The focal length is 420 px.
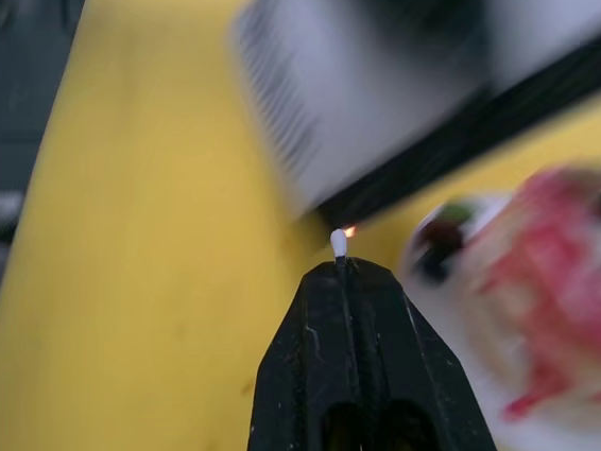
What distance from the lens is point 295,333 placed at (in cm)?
7.0

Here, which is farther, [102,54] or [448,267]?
[102,54]

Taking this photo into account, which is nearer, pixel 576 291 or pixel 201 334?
pixel 576 291

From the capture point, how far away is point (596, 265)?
111mm

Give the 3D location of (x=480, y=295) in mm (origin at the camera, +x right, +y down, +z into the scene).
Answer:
(65, 26, 148)

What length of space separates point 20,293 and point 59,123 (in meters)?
0.091

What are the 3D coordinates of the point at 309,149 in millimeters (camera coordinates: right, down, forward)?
(3, -21, 114)

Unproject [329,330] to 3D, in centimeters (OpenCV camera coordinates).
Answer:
(0.5, 1.7, 6.7)

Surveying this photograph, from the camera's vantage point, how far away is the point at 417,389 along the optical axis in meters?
0.058

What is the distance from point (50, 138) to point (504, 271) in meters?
0.206

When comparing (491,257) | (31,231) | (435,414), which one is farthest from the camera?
(31,231)

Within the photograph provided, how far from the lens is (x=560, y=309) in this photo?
12.2 cm

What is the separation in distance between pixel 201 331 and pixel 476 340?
10.3cm

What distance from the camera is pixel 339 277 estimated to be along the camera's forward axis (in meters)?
0.082

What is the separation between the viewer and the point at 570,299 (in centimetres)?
11.6

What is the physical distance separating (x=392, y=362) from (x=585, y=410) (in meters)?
0.116

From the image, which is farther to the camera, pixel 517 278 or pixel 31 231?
pixel 31 231

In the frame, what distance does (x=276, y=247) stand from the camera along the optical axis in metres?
0.180

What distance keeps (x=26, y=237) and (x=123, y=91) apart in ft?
0.310

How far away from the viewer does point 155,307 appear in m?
0.161

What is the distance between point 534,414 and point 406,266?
0.228 feet

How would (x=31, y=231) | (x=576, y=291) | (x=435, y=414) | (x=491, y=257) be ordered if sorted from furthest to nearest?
(x=31, y=231), (x=491, y=257), (x=576, y=291), (x=435, y=414)

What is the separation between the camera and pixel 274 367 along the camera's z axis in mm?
64
